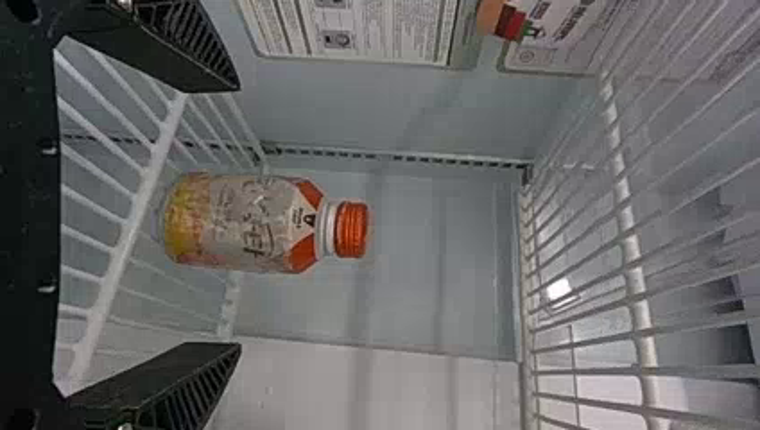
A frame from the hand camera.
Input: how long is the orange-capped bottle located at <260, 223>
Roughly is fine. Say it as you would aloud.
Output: thirteen centimetres
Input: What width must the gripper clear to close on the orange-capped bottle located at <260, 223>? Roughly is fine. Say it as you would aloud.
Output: six centimetres
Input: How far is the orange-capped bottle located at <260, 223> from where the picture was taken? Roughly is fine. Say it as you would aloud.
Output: twenty-four centimetres
